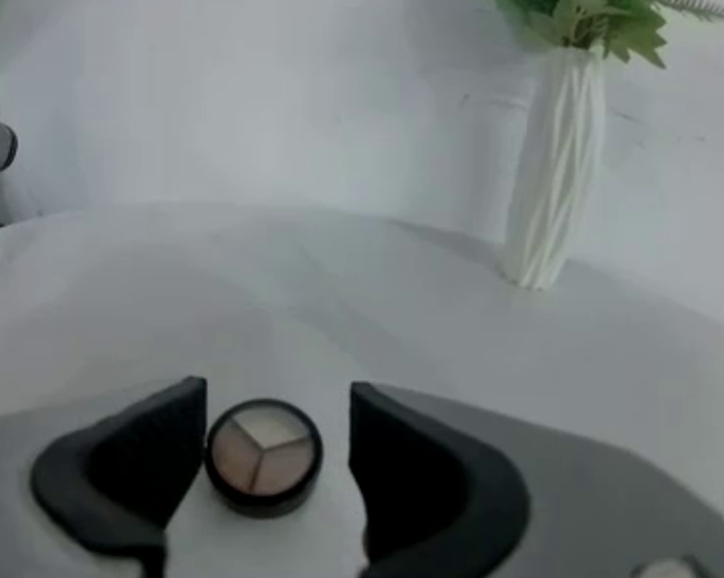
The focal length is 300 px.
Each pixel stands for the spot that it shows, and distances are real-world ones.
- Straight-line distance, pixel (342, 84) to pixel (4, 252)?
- roughly 490 mm
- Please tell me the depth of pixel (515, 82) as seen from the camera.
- 284 mm.
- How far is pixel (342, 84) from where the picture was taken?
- Around 338 mm.
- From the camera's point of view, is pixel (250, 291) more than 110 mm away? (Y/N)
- Y
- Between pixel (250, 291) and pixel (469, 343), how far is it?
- roughly 170 mm
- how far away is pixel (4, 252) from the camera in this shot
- Roughly 199 mm from the viewpoint.
